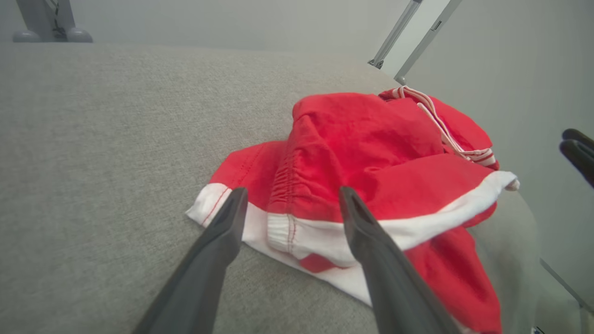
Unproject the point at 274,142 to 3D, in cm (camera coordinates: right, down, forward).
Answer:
(-1.7, -1.4, 17.9)

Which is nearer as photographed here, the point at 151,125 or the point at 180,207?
the point at 180,207

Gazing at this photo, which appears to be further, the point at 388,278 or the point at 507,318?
the point at 507,318

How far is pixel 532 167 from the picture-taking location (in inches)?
26.16

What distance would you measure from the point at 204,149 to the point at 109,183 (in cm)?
5.9

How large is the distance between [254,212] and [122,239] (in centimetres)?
6.7

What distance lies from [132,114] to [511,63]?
950 millimetres

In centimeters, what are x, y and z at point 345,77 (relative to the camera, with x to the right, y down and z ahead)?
(8.5, -14.2, 39.2)

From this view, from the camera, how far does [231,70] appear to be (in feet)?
0.861

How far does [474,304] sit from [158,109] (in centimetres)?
24.2

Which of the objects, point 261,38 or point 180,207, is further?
point 261,38

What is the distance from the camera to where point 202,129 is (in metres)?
0.179

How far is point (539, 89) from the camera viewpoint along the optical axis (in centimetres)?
62.2

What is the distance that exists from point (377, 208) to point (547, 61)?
2.862 ft

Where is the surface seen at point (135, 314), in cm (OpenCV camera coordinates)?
(-7.0, 6.7, 9.7)

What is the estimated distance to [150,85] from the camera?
0.640 ft

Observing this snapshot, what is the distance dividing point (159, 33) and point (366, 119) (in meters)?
0.545

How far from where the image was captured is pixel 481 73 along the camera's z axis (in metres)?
0.722

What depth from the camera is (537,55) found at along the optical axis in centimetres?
61.2

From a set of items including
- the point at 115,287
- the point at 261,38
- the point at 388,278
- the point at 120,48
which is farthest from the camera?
the point at 261,38

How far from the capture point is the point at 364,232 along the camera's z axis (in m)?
0.078

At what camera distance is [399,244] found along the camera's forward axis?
11.0cm

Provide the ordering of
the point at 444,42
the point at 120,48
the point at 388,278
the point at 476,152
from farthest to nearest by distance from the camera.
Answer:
the point at 444,42, the point at 476,152, the point at 120,48, the point at 388,278
